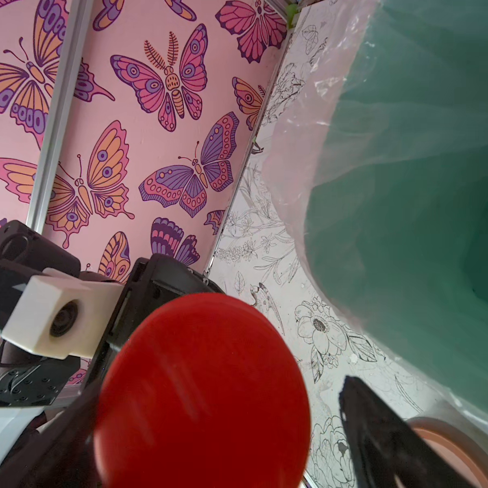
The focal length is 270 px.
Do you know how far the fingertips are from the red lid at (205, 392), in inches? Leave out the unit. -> 0.8
